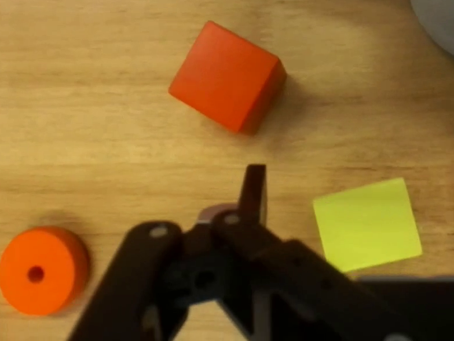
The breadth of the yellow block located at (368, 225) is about 3.4 cm.
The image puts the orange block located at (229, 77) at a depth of 15.9 cm.
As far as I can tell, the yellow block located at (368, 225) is 15.1 cm from the camera.
